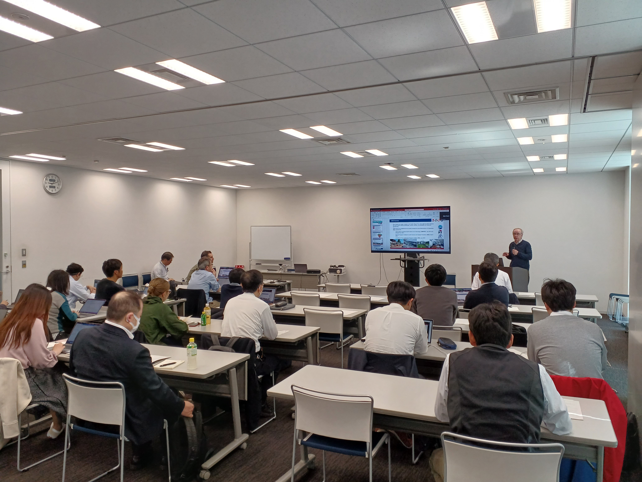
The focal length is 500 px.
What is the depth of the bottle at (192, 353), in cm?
344.3
